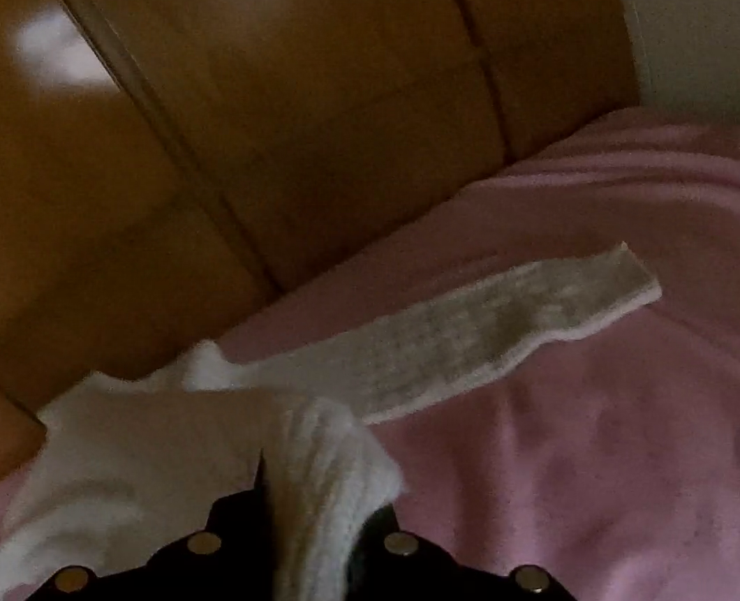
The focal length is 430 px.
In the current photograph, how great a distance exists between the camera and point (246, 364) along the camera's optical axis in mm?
464

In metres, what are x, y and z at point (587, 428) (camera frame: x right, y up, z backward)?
(0.151, -0.080, -0.257)

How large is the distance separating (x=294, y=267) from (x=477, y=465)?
14.52 inches

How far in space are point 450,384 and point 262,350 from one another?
9.58 inches

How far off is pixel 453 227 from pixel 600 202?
0.634ft

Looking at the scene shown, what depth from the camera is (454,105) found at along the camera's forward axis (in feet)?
1.83

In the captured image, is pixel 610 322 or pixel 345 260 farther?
pixel 345 260

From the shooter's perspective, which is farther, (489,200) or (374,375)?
(489,200)

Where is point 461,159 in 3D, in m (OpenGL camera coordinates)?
(0.138, 0.207, -0.599)

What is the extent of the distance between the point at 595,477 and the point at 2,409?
0.70 metres

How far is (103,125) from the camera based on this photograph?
0.37m

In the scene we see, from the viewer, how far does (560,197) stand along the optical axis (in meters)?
0.50

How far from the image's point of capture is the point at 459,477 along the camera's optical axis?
0.878 feet

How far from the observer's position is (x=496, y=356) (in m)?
0.33

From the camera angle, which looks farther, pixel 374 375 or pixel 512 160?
pixel 512 160

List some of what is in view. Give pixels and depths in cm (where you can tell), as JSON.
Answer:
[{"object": "pink blanket", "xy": [610, 482], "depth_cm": 22.2}, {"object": "white garment", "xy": [324, 503]}]

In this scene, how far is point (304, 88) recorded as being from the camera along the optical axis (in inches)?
18.29

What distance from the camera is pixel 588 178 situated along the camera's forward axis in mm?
512
